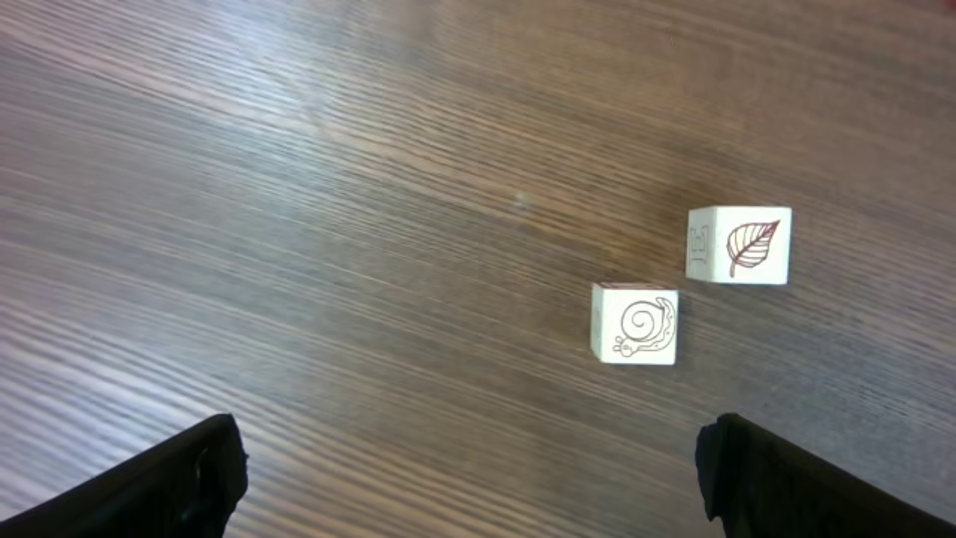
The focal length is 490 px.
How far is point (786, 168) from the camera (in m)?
0.21
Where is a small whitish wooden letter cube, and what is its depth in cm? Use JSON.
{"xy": [632, 307], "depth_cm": 19.2}
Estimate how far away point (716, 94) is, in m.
0.21
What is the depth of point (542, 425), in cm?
22.8
